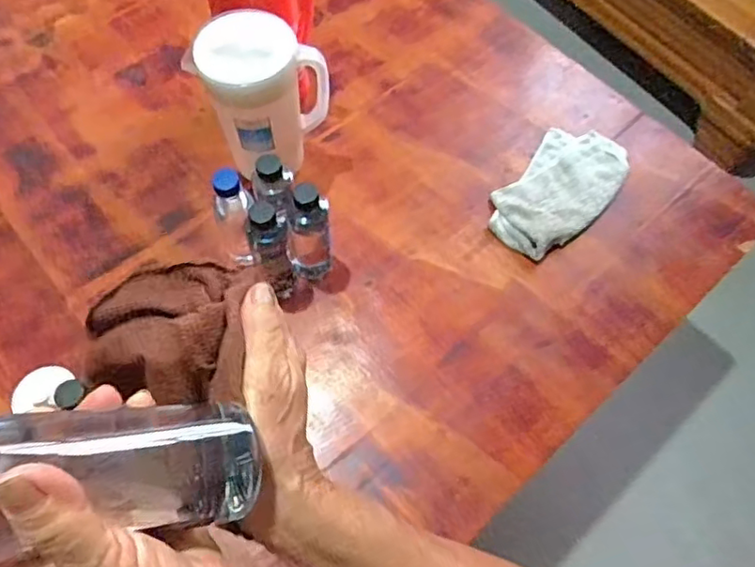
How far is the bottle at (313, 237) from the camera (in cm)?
77.9
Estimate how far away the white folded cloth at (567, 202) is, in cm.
90.6
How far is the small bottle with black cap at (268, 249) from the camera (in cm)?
77.3
